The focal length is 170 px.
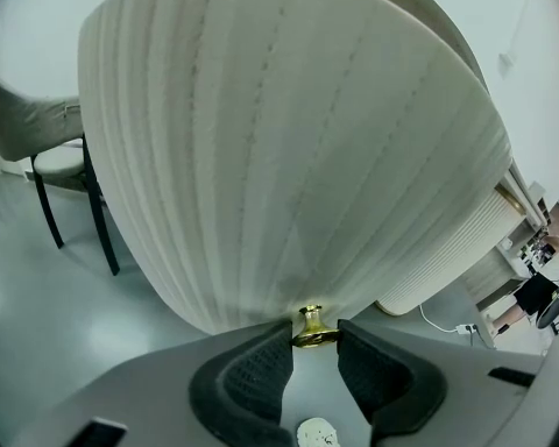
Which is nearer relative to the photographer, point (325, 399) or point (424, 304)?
point (325, 399)

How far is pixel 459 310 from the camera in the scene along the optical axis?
0.767m

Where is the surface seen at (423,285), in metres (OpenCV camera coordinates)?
(0.586, 0.257, 0.548)

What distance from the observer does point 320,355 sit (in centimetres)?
51.5

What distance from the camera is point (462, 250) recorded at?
41.3 centimetres

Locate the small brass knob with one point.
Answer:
(312, 324)

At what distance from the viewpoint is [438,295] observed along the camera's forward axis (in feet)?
2.772

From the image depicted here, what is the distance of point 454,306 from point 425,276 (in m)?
0.789

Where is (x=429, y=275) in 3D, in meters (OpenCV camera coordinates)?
(0.586, 0.204, 0.522)

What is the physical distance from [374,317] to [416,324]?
290 mm

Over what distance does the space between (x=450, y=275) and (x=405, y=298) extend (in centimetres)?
22.3

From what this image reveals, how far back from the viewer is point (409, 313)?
2.363ft

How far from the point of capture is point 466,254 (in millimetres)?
409

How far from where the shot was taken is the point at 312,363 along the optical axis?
1.608ft

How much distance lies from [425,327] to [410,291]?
370 millimetres

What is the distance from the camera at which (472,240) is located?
15.04 inches
